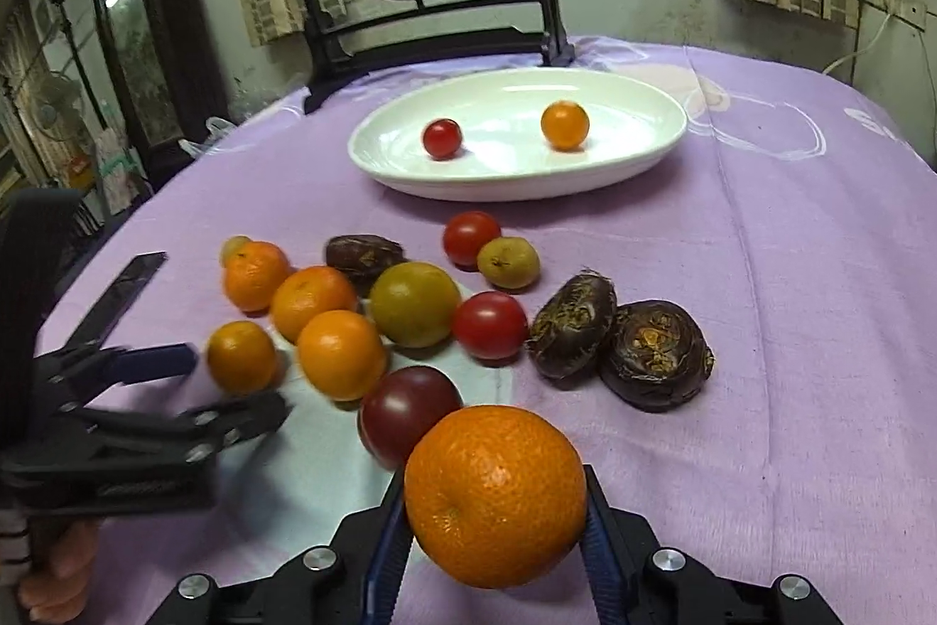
To spot the dish at (636, 163) near the end of an edge-to-edge sweep of the photo, should the sweep begin at the left or right edge?
[A] left [B] right

A

Which of the round orange at (496, 497) or the yellowish orange at (242, 356) could a straight wire from the camera reach using the shorter length?
[A] the round orange [B] the yellowish orange

A

If the photo were read like a map with north at the top, which of the round orange at (496, 497) or the yellowish orange at (242, 356) would be further south?
[A] the round orange [B] the yellowish orange

A

For someone behind the camera facing the same way, is the yellowish orange at (242, 356) on their left-hand side?
[A] no [B] yes

B

Always grabbing the rightmost remaining item in view, which of the yellowish orange at (242, 356) or the round orange at (496, 497) gets picked second?
[A] the round orange [B] the yellowish orange

B

